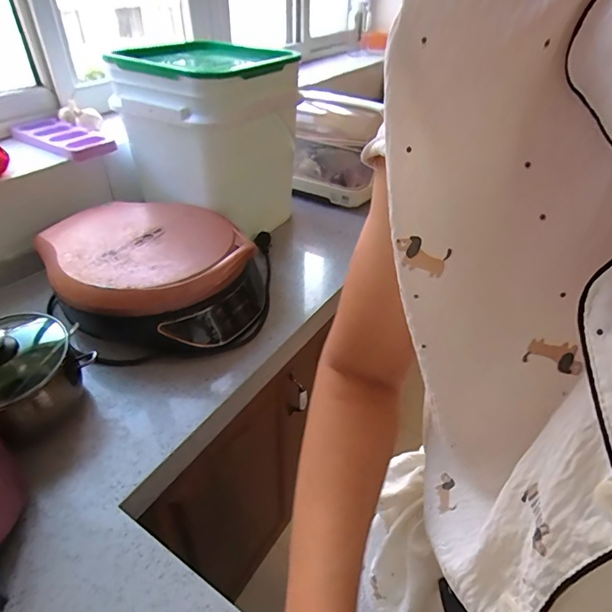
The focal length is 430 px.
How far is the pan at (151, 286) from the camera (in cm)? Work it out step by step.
Endpoints: (48, 279), (263, 281)
Real size ≈ 39.3 cm
Size in pixels = sqrt((263 - 48)^2 + (281 - 279)^2) = 215 px
Depth = focal length * real size / size in pixels = 430 * 39.3 / 215 = 78.6 cm
